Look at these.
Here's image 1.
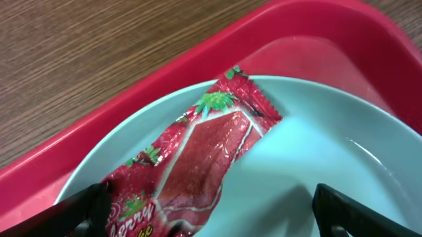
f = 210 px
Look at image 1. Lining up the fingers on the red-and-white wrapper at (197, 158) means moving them 5 mm left and 18 mm up.
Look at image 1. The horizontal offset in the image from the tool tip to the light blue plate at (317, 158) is 49 mm right.
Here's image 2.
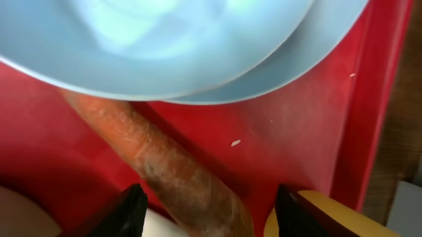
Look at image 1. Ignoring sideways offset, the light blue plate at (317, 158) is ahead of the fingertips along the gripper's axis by 10 mm.
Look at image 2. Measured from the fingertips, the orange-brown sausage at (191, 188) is 10 mm away.
